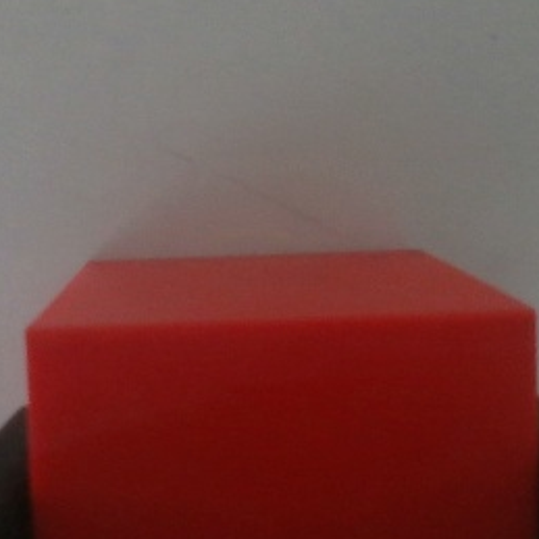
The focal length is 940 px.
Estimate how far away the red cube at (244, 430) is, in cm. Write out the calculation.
Real size ≈ 5.4 cm
Opposite edges: (32, 430), (537, 430)
Apparent size = 537 - 32 = 505 px
Depth = focal length × real size / apparent size = 940 × 5.4 / 505 = 10.1 cm
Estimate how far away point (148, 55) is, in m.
0.144
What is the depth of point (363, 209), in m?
0.148
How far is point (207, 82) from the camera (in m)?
0.145
